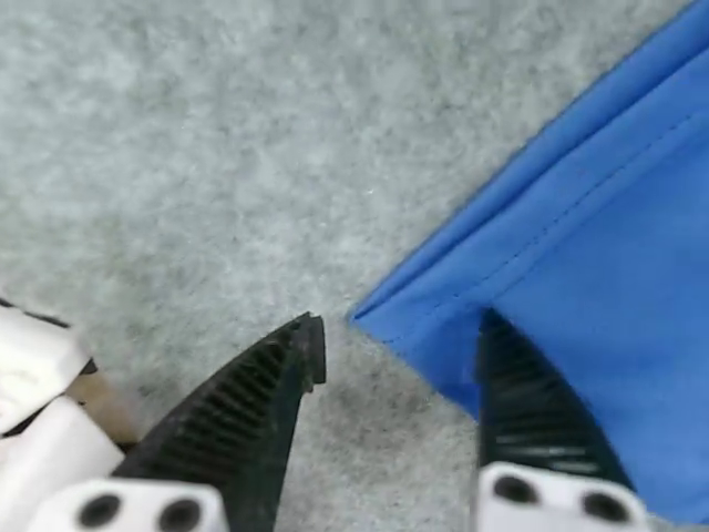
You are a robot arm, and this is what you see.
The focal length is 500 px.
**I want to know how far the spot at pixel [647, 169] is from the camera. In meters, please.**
The spot at pixel [647, 169] sits about 0.109 m away.

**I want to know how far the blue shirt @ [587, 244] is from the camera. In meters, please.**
The blue shirt @ [587, 244] sits about 0.119 m away.

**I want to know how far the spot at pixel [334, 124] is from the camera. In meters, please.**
The spot at pixel [334, 124] sits about 0.109 m away.

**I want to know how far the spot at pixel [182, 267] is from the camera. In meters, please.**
The spot at pixel [182, 267] sits about 0.125 m away.

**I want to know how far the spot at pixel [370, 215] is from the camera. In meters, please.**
The spot at pixel [370, 215] sits about 0.118 m away.

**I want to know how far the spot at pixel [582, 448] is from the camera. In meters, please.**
The spot at pixel [582, 448] sits about 0.083 m away.

